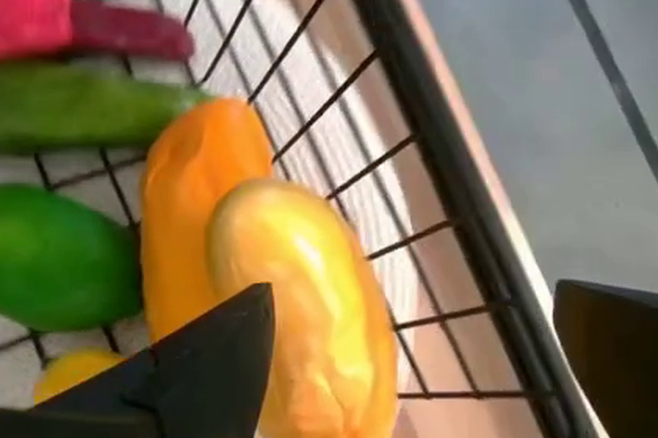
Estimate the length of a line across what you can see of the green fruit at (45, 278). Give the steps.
True size ≈ 5.2 cm
Edge pixels: (45, 190), (45, 332)
Apparent size = 332 − 190 = 142 px
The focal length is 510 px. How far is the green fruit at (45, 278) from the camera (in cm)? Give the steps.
Distance = focal length × true size / apparent size = 510 × 5.2 / 142 = 18.7 cm
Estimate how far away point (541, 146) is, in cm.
149.9
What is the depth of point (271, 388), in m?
0.14
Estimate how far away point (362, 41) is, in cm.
30.1
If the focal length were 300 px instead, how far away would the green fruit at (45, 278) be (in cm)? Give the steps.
Distance = focal length × true size / apparent size = 300 × 5.2 / 142 = 11.0 cm
